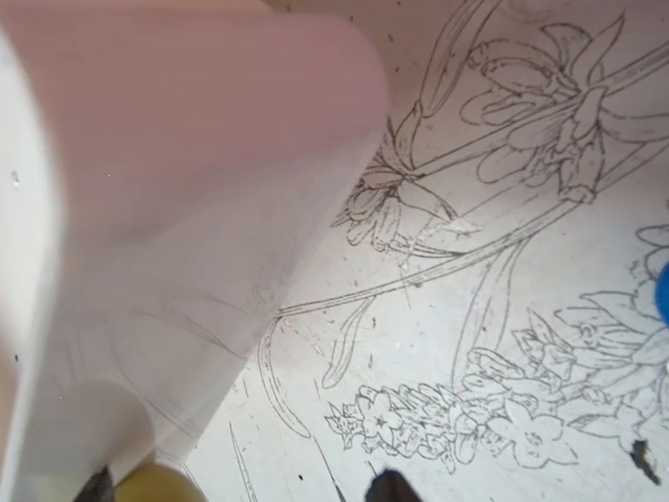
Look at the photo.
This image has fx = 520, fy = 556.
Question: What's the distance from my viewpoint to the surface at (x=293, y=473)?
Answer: 23.6 cm

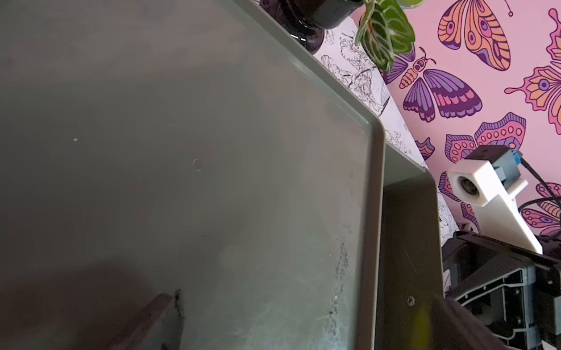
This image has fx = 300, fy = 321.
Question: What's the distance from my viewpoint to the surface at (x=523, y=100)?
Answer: 57.0 cm

